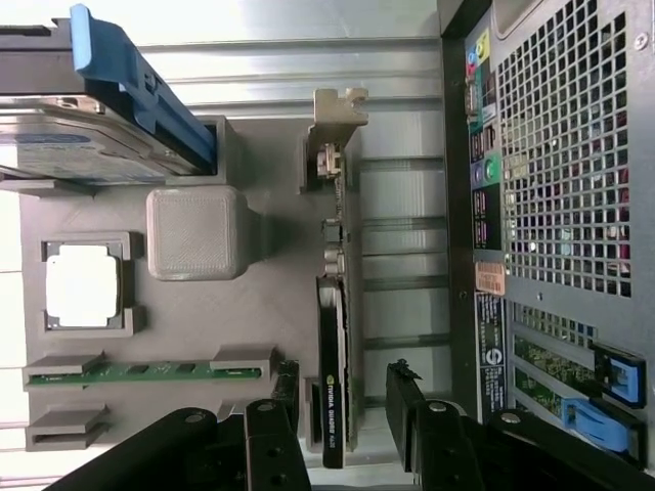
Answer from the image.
| the hard drive near (72, 148) distance from viewpoint | 16.0 centimeters |
| estimated depth of point (447, 313) | 27.2 centimeters |
| farther item, point (88, 171) vs point (116, 393) | point (116, 393) |
| real distance point (149, 207) to the hard drive near (72, 148) | 6.7 centimeters |
| lens-to-point (499, 219) distance | 21.8 centimeters |
| distance camera to point (450, 299) | 25.6 centimeters |
| distance point (499, 219) to point (88, 171) | 21.8 centimeters |
